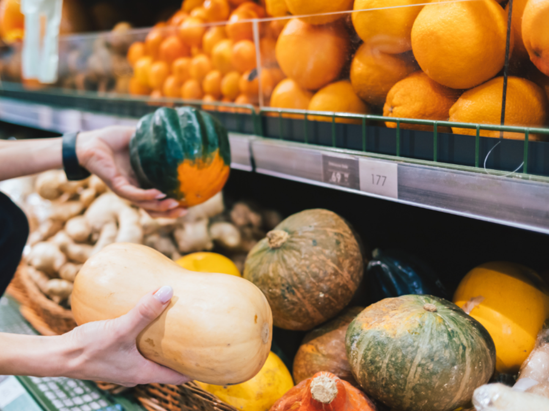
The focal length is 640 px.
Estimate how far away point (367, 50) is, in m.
0.614
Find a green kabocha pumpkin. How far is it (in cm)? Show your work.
Position in the image: (307, 267)
Endpoints: (274, 324), (339, 216)
Size in the image = √((339 − 274)² + (324 − 216)²) = 126 px
Actual size ≈ 13.5 cm
Depth = focal length × actual size / size in the image = 640 × 13.5 / 126 = 68.6 cm
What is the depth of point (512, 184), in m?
0.506
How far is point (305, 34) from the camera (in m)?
0.669
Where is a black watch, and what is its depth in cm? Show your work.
Position in the image: (72, 158)
Endpoints: (67, 133), (77, 180)
Size in the image = √((77 − 67)² + (180 − 133)²) = 48 px
Actual size ≈ 6.1 cm
Depth = focal length × actual size / size in the image = 640 × 6.1 / 48 = 81.3 cm
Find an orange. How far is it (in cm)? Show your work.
Position in the image: (491, 105)
Endpoints: (449, 112), (547, 102)
Size in the image = √((547 − 449)² + (112 − 102)²) = 99 px
Actual size ≈ 8.1 cm
Depth = focal length × actual size / size in the image = 640 × 8.1 / 99 = 52.4 cm
